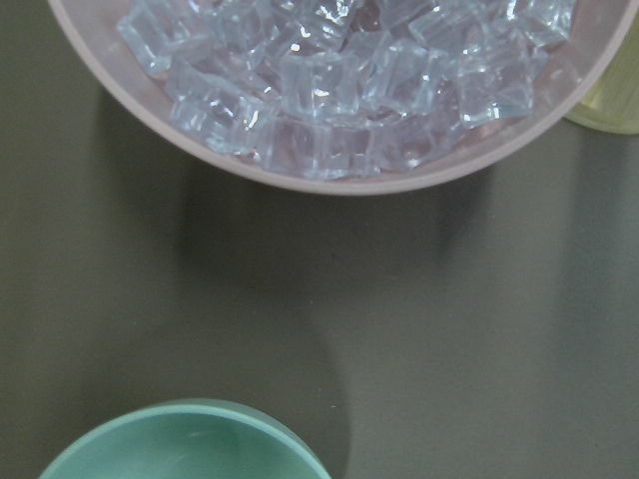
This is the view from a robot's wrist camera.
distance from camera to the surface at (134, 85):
0.153 m
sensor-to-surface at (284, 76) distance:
0.178 m
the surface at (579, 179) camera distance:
0.246 m
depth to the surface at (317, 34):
0.194 m
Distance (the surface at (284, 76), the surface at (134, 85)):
0.055 m
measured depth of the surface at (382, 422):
0.238 m
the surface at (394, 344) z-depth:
0.239 m
